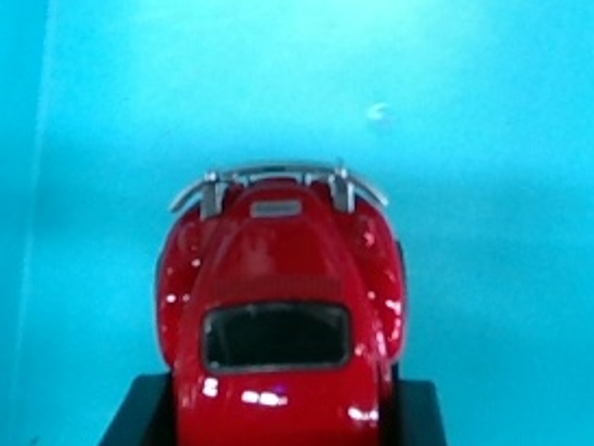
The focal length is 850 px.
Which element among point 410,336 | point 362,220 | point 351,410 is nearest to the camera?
point 351,410

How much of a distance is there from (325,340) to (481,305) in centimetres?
16.1

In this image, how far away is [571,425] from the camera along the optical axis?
0.970 feet

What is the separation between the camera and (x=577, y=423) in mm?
295

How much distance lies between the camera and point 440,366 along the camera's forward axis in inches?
11.44

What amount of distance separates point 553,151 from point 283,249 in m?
0.158

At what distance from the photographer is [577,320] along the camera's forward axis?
0.288 metres

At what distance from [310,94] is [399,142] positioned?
3.3 centimetres

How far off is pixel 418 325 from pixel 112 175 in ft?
0.369

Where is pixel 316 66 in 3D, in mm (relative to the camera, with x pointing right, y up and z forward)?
(6, 50, 267)

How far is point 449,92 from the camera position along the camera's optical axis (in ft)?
0.886

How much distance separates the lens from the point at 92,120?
269 millimetres

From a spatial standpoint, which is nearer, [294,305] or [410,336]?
[294,305]

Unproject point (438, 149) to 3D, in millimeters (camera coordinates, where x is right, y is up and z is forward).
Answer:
(47, 24, 274)

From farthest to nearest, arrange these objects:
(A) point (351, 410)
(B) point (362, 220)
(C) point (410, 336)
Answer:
(C) point (410, 336) > (B) point (362, 220) > (A) point (351, 410)

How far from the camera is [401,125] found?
0.893 feet

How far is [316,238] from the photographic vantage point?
14.9 centimetres

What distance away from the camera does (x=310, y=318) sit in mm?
137

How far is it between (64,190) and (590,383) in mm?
188

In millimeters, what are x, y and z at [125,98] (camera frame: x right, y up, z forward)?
(-54, 40, 268)

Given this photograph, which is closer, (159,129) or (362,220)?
(362,220)

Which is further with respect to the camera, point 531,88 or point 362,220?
point 531,88

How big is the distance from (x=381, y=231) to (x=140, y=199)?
128 millimetres
